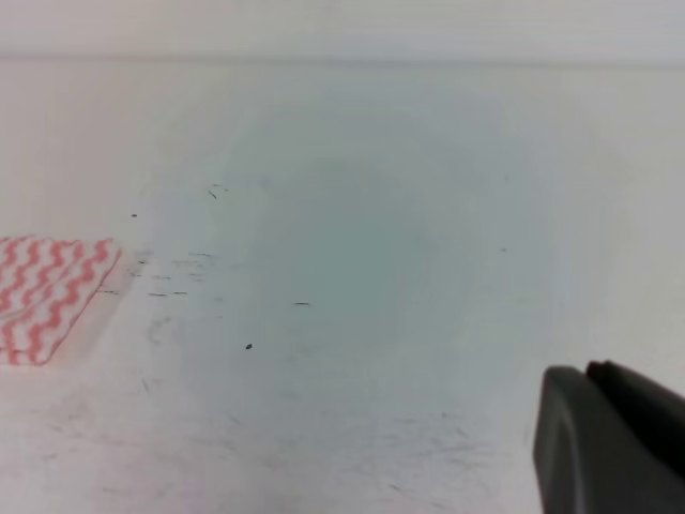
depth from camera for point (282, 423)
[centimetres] The camera is 30.4 centimetres from point (282, 423).
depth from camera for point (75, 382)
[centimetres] The camera is 32.6 centimetres from point (75, 382).
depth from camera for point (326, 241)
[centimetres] The camera is 43.0 centimetres from point (326, 241).
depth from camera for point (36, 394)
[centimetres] The camera is 31.9 centimetres from point (36, 394).
